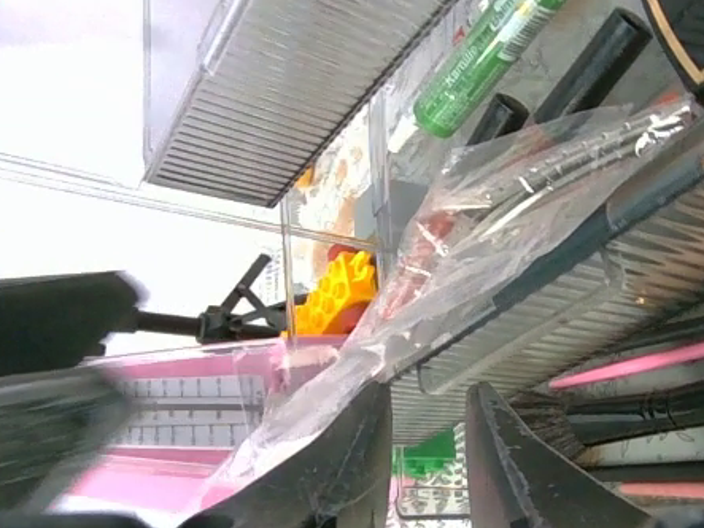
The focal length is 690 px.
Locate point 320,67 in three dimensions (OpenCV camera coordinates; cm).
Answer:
(-1.0, -6.5, 23.6)

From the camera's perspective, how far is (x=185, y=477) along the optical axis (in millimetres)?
332

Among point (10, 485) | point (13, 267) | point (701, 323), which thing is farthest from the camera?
point (13, 267)

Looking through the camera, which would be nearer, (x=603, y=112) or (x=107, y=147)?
(x=603, y=112)

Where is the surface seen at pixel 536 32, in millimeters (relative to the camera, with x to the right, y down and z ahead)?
(61, -75, 224)

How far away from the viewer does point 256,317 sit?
49.1cm

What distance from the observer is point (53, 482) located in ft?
0.48

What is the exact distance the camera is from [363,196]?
46.7 centimetres

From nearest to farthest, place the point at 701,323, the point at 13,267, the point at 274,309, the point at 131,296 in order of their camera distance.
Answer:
the point at 701,323
the point at 131,296
the point at 274,309
the point at 13,267

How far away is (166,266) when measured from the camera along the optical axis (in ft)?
2.61

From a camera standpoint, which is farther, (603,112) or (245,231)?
(245,231)

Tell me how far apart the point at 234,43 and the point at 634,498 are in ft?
0.65

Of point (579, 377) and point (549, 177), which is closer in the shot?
point (549, 177)

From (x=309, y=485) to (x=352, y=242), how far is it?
344mm

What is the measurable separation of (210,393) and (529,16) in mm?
237

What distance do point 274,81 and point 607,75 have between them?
10.9cm

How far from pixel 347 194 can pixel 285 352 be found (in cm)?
15.7

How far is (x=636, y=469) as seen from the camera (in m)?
0.23

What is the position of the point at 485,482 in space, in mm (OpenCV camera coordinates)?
(20, 32, 98)

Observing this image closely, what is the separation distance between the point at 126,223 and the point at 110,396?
625 millimetres

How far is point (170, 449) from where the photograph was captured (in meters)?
0.33

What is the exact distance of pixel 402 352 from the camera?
184mm

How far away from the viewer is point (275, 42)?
0.22 m
